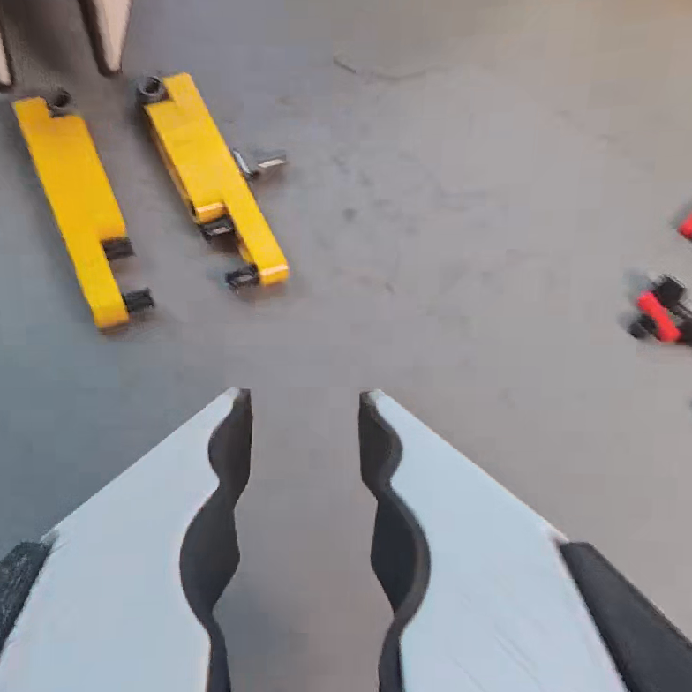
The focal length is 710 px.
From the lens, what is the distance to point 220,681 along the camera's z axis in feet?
0.23

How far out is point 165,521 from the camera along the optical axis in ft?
0.31

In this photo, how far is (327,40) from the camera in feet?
0.81

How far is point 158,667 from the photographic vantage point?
7.0 cm

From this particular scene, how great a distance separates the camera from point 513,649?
7.5 centimetres

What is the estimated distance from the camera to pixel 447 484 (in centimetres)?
10.5

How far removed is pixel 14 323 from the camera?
181mm

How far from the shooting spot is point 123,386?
0.588ft

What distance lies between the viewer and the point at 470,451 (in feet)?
0.62
